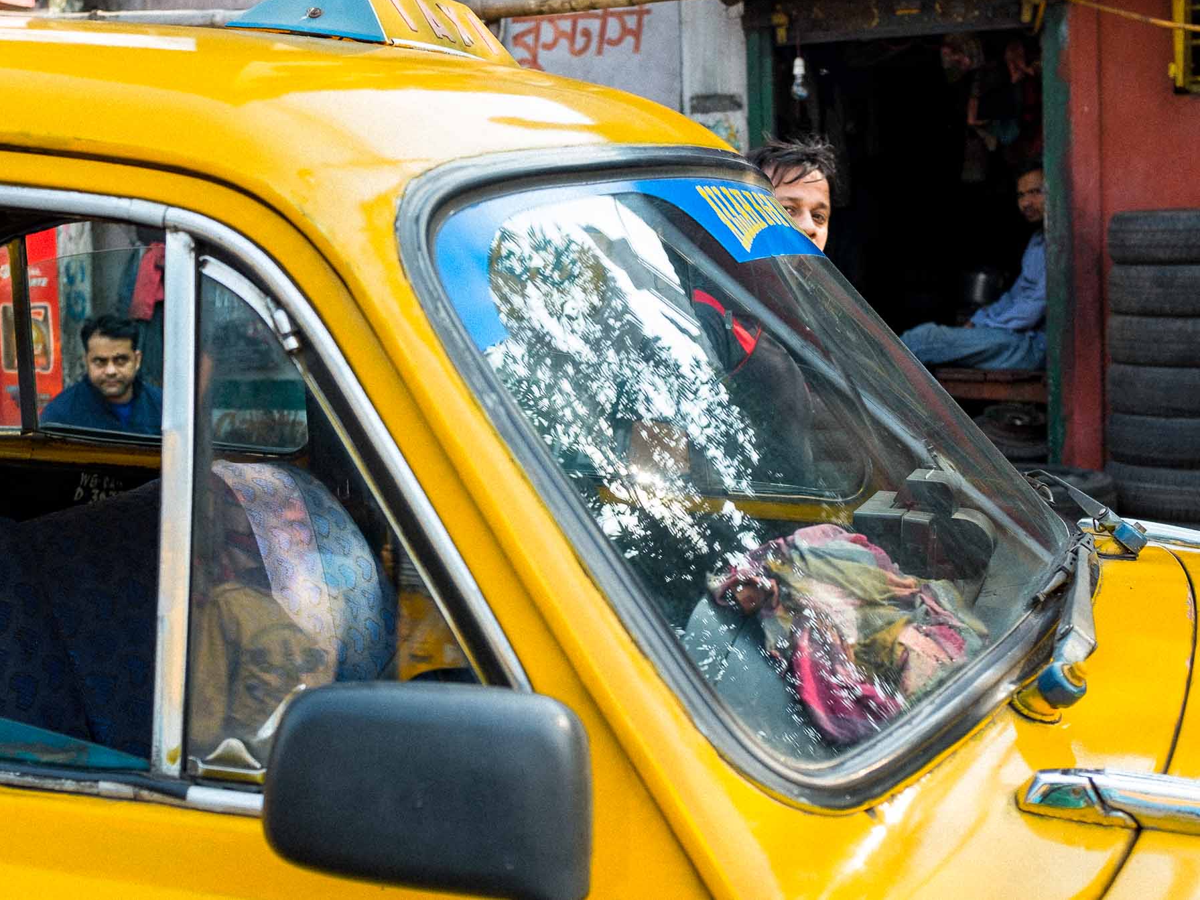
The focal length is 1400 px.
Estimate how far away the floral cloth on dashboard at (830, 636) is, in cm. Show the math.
Opposite edges: (763, 543), (899, 714)
Actual size ≈ 21.0 cm
Apparent size = √((899 - 763)² + (714 - 543)²) = 218 px
Distance = focal length · actual size / apparent size = 1400 · 21.0 / 218 = 134.9 cm
